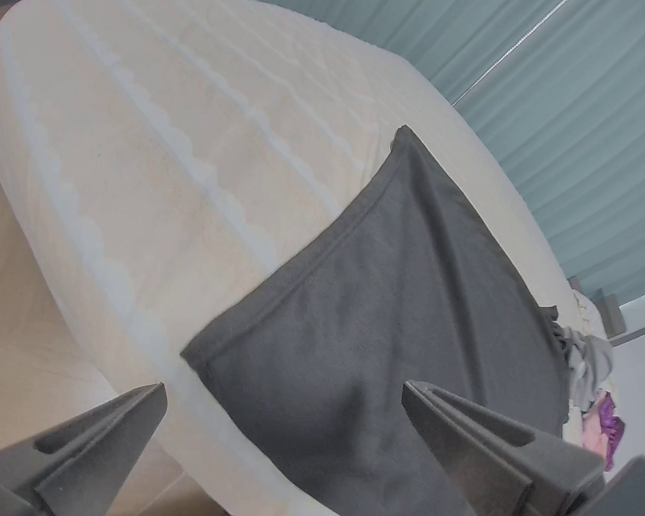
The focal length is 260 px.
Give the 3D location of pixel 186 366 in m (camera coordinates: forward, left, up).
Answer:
(0.098, 0.059, -0.048)

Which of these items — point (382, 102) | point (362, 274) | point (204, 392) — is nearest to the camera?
point (204, 392)

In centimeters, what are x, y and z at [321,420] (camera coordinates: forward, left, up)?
(11.3, -0.1, -7.8)

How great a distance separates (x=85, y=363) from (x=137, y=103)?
18.09 inches

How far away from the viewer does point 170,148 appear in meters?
0.135

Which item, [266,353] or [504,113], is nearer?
[266,353]

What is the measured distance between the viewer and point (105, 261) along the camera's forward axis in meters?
0.096

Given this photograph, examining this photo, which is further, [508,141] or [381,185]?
[508,141]

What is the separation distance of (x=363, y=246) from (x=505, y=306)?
0.857ft

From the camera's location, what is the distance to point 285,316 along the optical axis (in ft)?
0.417

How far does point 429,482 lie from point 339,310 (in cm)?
13.1

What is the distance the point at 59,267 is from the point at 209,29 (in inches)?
12.37

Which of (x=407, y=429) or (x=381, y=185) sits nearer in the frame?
(x=407, y=429)

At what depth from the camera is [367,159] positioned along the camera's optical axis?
259mm

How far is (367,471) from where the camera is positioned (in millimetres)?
113

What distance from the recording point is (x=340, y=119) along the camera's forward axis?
0.891 ft

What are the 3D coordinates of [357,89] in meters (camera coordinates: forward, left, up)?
(0.355, -0.059, 0.255)

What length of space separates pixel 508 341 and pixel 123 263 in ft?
1.247

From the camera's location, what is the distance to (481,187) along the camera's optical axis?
52.7 centimetres

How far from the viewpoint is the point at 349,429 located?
0.386 ft

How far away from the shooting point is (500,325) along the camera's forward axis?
0.276 metres

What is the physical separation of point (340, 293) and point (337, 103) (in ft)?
0.824

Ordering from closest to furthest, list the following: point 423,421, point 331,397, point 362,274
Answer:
point 423,421
point 331,397
point 362,274
